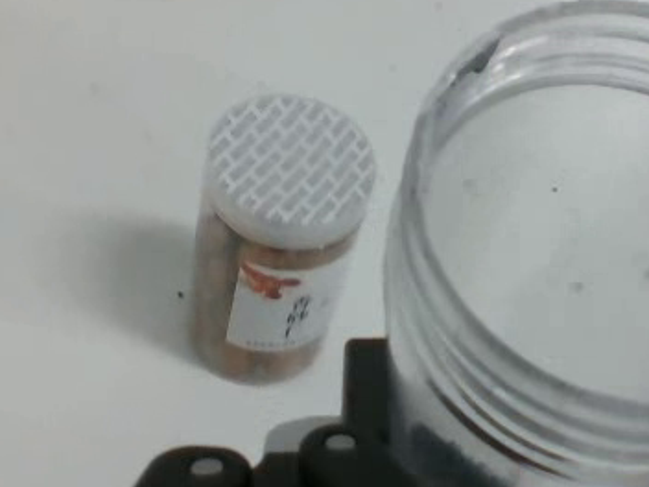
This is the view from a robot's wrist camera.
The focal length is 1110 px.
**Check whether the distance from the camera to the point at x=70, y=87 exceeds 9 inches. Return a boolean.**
true

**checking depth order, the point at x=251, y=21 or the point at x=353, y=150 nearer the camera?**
That would be the point at x=353, y=150.

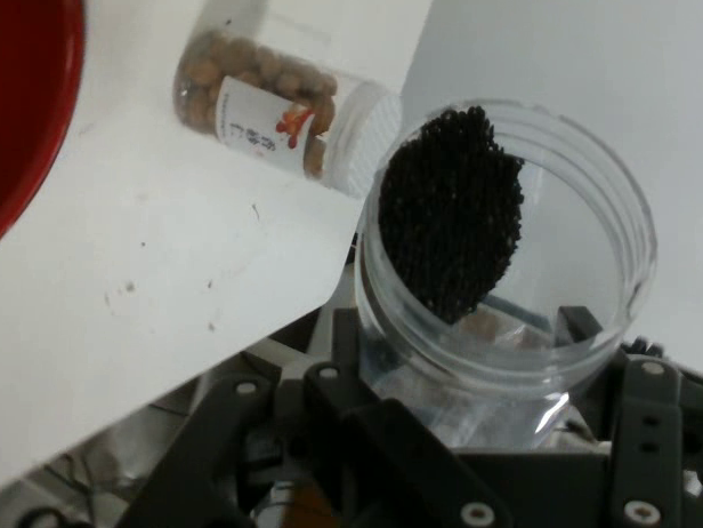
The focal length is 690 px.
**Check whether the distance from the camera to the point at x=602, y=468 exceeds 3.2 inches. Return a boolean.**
true

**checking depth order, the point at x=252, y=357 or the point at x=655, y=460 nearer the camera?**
That would be the point at x=655, y=460.

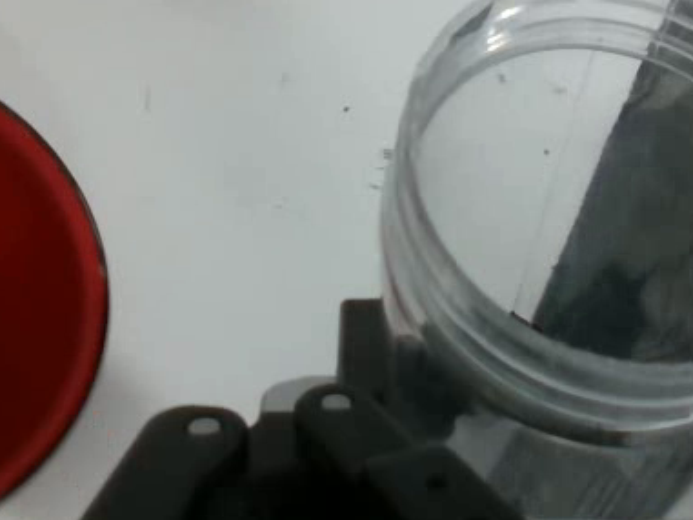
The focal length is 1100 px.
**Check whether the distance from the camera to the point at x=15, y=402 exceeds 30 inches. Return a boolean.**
false

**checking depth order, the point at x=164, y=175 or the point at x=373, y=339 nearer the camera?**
That would be the point at x=373, y=339.

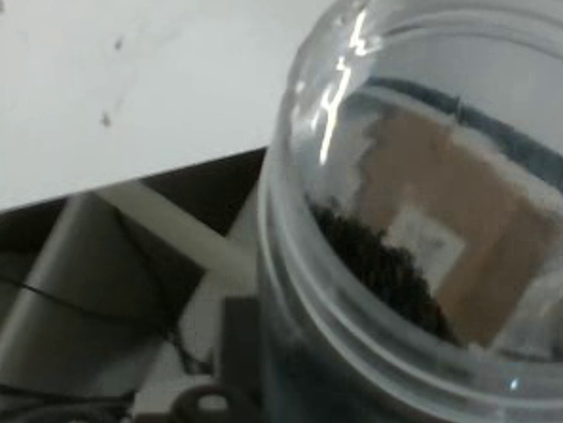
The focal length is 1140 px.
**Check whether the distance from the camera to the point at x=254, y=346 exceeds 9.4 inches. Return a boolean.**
false

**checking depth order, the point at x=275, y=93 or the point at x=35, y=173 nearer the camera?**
That would be the point at x=35, y=173.

